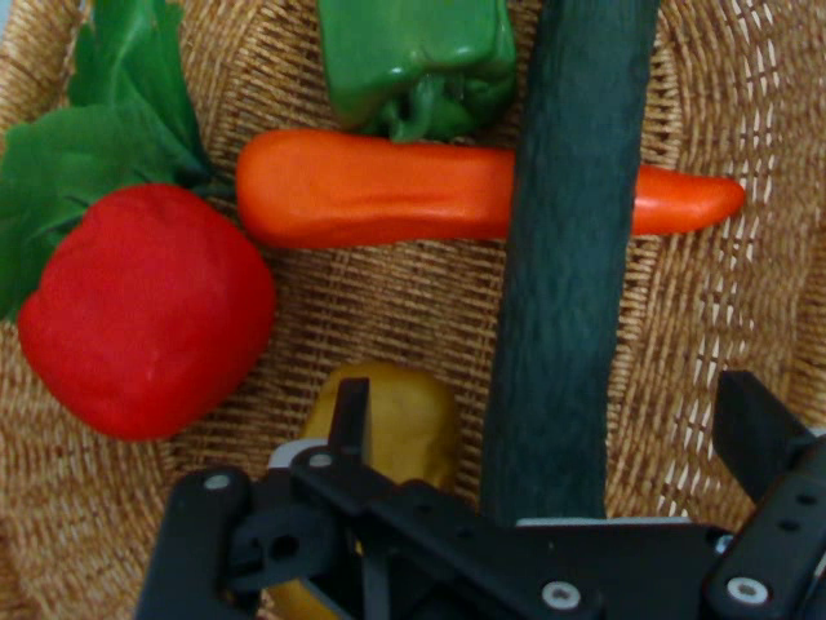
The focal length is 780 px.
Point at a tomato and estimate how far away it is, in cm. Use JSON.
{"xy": [142, 310], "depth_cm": 23.4}
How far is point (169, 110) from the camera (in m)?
0.27
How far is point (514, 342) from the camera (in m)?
0.22
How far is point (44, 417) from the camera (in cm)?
27.2
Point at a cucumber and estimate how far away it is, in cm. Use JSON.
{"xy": [568, 260], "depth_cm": 22.5}
